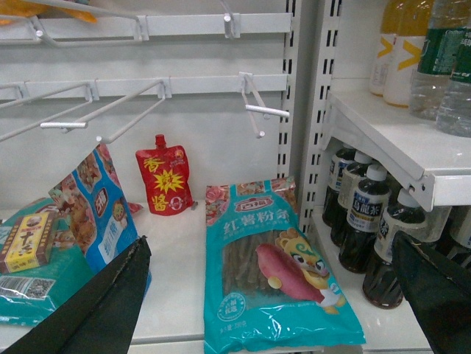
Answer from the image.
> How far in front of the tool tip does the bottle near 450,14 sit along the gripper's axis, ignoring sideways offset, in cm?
around 34.6 centimetres
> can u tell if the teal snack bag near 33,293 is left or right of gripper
left
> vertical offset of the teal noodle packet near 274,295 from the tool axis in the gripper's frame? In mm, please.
down by 267 millimetres
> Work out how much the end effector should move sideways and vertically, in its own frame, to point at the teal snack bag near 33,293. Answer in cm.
left by 28.8 centimetres, down by 25.8 centimetres
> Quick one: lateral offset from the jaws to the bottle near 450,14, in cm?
right by 25.4 centimetres
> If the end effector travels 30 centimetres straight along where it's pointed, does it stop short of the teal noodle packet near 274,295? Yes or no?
no
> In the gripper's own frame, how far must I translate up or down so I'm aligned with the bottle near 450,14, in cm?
up by 6.5 centimetres
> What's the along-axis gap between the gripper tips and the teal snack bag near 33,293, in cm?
around 19.1 centimetres
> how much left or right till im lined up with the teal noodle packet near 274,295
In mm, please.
right by 36 millimetres
